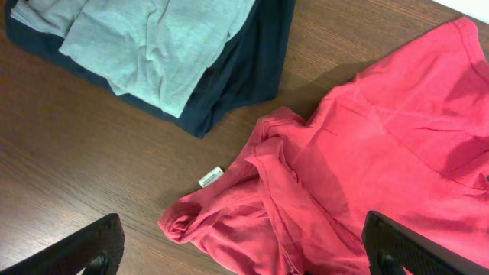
**Question:** Out of the light blue-grey fabric at (x=147, y=42) and the red cloth at (x=386, y=155), which is closer to where the gripper's fingertips are?
**Answer:** the light blue-grey fabric

**Question:** which way does the red cloth at (x=386, y=155) need to move to get to the dark blue garment at (x=238, y=83)? left or right?
**Answer:** left

**Question:** If the gripper wants to steer clear of the small white tag, which way should it move laterally?
**Answer:** right

